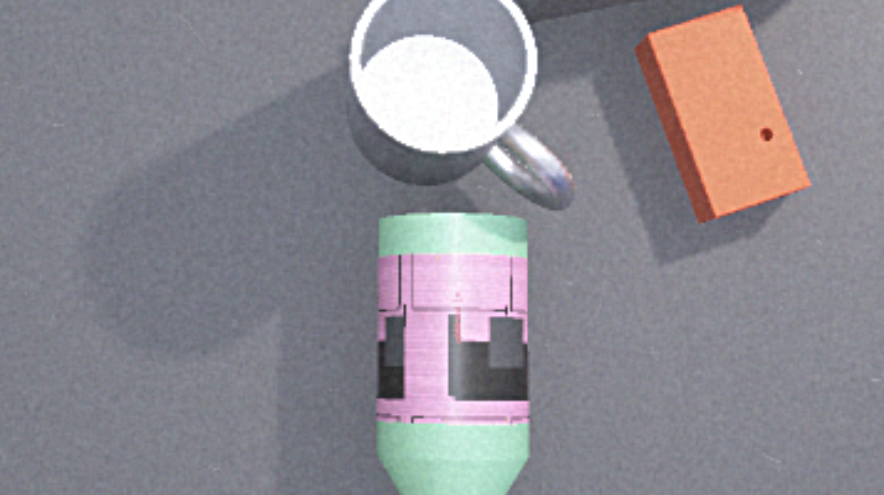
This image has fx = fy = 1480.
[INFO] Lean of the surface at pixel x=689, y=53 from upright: 90 deg
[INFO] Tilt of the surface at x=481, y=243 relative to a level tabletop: 17 deg
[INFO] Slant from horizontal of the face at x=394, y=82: 0 deg
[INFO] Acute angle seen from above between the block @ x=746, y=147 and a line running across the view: 71 deg
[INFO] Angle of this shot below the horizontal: 83 deg
